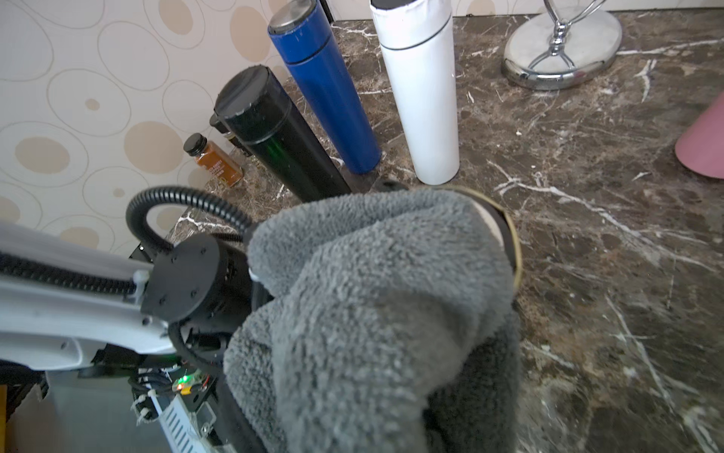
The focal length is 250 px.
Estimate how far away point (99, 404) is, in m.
0.427
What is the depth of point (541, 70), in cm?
36.4
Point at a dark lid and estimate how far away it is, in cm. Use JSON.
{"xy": [252, 106], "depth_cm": 21.1}
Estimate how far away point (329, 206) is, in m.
0.076
